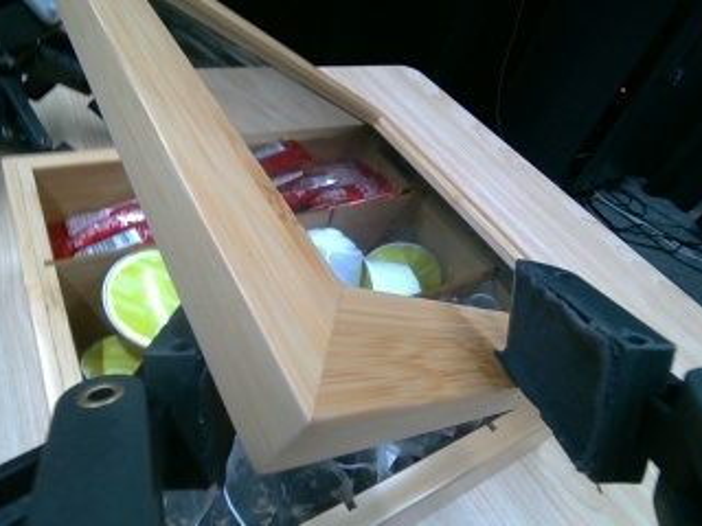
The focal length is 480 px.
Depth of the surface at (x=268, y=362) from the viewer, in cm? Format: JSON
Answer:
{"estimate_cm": 6.4}
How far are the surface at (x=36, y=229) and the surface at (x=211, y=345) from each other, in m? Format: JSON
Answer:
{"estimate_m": 0.184}
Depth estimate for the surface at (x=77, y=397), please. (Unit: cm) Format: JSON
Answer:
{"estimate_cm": 6.2}
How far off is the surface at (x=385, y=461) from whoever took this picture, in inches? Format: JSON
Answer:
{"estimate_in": 7.0}
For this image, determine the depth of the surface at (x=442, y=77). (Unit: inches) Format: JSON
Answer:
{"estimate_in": 61.8}
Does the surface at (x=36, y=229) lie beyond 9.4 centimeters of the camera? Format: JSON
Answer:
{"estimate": true}
